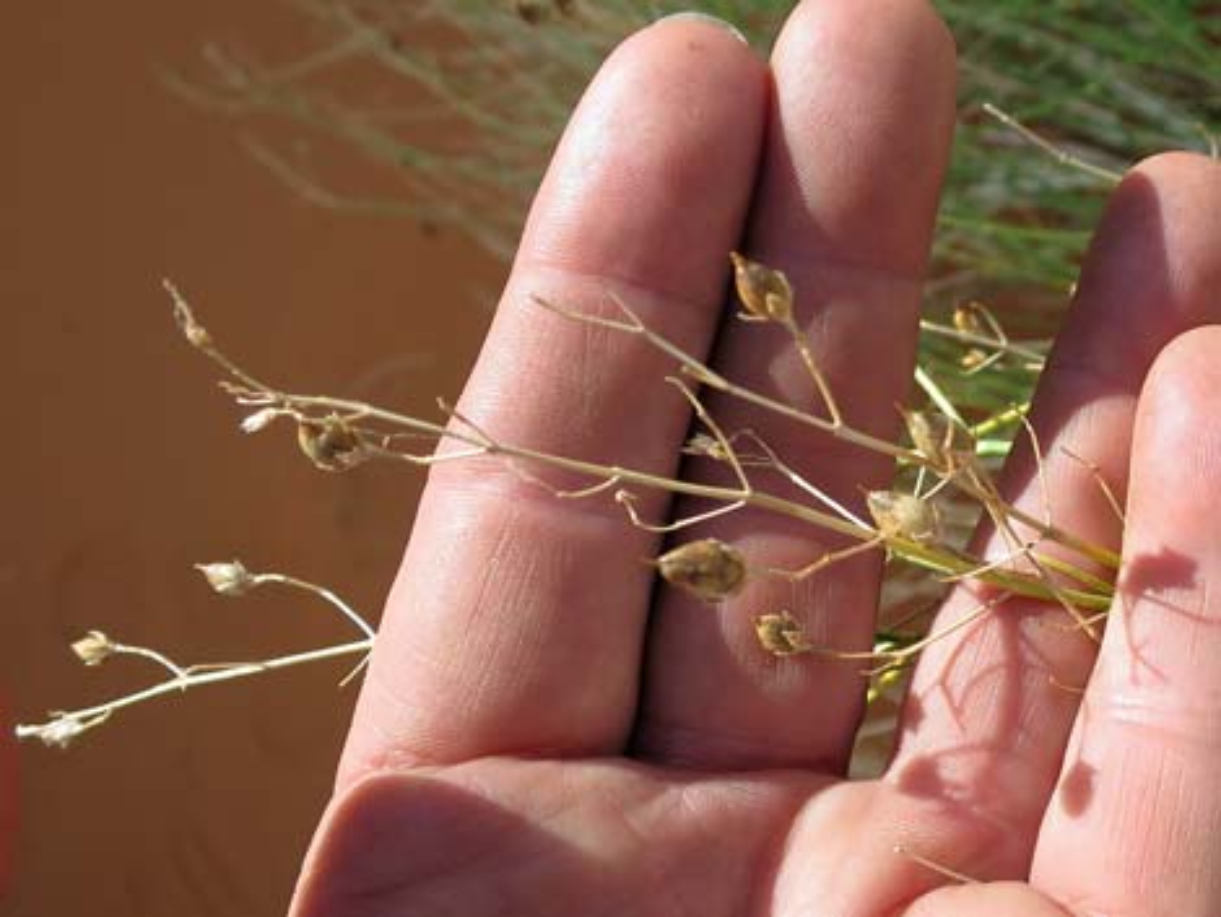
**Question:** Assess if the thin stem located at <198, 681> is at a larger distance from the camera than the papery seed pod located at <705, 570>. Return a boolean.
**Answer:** True

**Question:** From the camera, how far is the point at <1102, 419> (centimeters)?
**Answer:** Around 32.9 cm.

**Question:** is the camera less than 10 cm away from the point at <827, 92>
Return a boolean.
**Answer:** False

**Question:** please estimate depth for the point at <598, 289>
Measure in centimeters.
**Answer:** Depth: 33.4 cm.

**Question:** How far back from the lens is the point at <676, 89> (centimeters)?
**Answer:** Maybe 33.6 cm.

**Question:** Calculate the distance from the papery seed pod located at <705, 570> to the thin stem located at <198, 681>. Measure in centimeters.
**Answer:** 9.9 cm or so.

